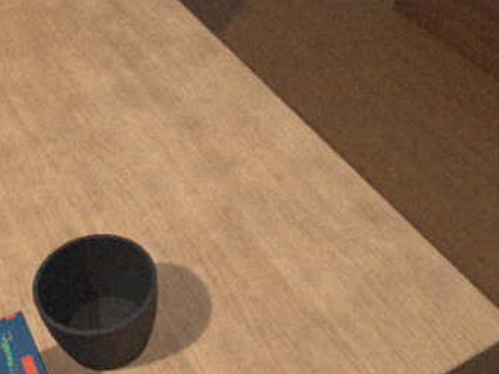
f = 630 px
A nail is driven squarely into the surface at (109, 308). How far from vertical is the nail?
0 degrees.
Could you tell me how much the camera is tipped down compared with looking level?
45 degrees.
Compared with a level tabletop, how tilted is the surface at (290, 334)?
0 degrees.
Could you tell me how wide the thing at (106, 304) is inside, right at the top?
9.5 centimetres.
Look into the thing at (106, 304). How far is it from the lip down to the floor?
7.6 centimetres.
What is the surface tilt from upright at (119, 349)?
8 degrees.
